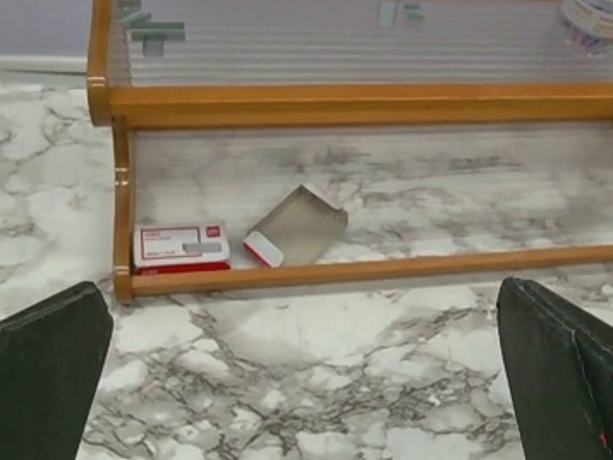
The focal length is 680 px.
how long is the red-white box
A rough figure will do.
=> Somewhere around 0.07 metres.
